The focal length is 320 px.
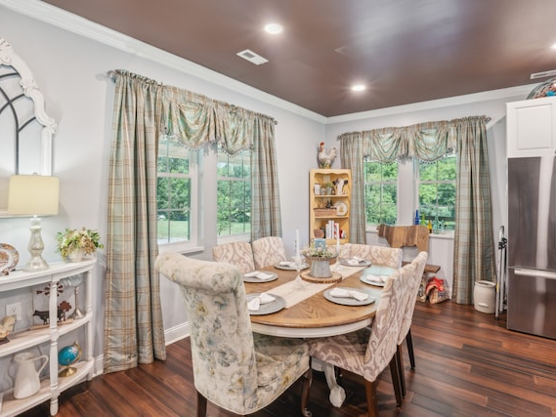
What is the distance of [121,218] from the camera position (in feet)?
8.25

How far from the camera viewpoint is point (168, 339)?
3043 millimetres

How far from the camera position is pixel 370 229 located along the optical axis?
4.99 meters

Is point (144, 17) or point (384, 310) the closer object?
point (384, 310)

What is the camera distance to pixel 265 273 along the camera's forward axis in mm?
2615

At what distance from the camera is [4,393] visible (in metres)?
2.03

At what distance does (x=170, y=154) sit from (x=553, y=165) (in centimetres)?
369

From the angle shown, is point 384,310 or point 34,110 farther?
point 34,110

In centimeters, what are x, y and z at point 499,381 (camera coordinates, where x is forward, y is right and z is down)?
(239, 165, 129)

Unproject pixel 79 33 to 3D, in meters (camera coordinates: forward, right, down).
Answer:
(2.39, -1.48, -1.30)

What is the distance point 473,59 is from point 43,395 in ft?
14.0

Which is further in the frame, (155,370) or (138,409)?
(155,370)

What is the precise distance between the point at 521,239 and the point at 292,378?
283 centimetres

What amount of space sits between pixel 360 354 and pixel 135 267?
184 cm

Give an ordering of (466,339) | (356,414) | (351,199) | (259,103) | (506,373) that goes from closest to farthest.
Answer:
(356,414), (506,373), (466,339), (259,103), (351,199)

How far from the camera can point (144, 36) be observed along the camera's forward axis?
2.61 m

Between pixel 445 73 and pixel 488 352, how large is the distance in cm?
273

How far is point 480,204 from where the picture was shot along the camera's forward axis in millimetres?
4004

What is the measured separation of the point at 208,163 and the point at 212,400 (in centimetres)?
236

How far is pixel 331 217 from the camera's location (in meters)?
4.95

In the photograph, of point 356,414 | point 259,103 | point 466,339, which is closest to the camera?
point 356,414

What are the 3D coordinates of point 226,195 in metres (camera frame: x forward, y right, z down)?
(3.75, -0.61, -0.15)

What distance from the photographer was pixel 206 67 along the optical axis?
10.6 ft
